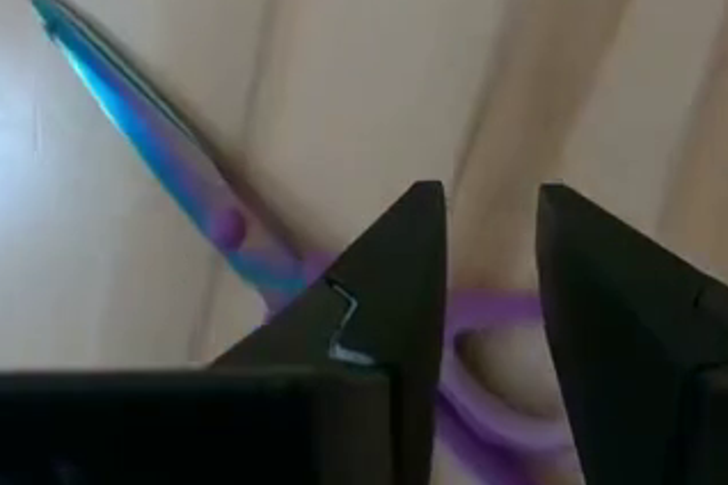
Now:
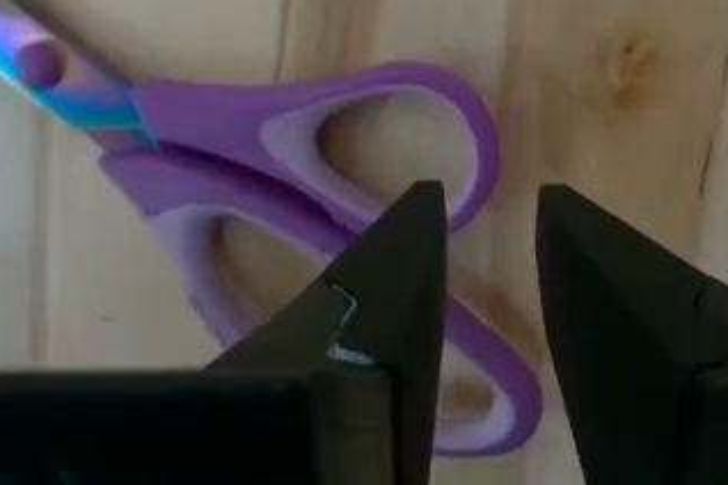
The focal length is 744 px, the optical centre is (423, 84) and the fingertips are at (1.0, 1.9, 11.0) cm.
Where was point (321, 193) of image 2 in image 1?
[461, 402]
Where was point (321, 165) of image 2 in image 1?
[462, 372]
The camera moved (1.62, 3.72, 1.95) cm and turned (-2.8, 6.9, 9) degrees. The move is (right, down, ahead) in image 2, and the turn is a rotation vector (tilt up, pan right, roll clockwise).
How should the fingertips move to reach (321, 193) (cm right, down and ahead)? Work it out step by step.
Same point in image 1: (461, 402)
Lens distortion: small
With the camera's turn undone = (461, 402) rotated by (2.8, -6.9, -9) degrees = (417, 357)
Disparity in y = 357 - 193 = 164 px
Pixels from centre = 357 - 84 = 273 px
Depth = (focal length × move down - pixels from centre × move ahead) / disparity = (744 × 3.72 - 273 × 1.95) / 164 = (2767.68 - 532.35) / 164 = 2235.33 / 164 = 13.6 cm
Right of the camera = (x - centre x) × depth / focal length = (321 - 423) × 13.6 / 744 = -1.9 cm
Down from the camera = (y - centre y) × depth / focal length = (193 - 84) × 13.6 / 744 = 2.0 cm
From the fingertips = (right, down, depth) - fingertips = (-1.9, 2.0, 13.6) - (1.0, 1.9, 11.0) = (-2.9, 0.1, 2.6) cm
Between the fingers? no
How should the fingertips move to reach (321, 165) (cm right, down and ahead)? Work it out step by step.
Same point in image 1: (462, 372)
Lens distortion: small
With the camera's turn undone = (462, 372) rotated by (2.8, -6.9, -9) degrees = (414, 328)
Disparity in y = 328 - 165 = 163 px
Pixels from centre = 328 - 84 = 244 px
Depth = (focal length × move down - pixels from centre × move ahead) / disparity = (744 × 3.72 - 244 × 1.95) / 163 = (2767.68 - 475.8) / 163 = 2291.88 / 163 = 14.1 cm
Right of the camera = (x - centre x) × depth / focal length = (321 - 423) × 14.1 / 744 = -1.9 cm
Down from the camera = (y - centre y) × depth / focal length = (165 - 84) × 14.1 / 744 = 1.5 cm
From the fingertips = (right, down, depth) - fingertips = (-1.9, 1.5, 14.1) - (1.0, 1.9, 11.0) = (-2.9, -0.4, 3.1) cm
Between the fingers? no
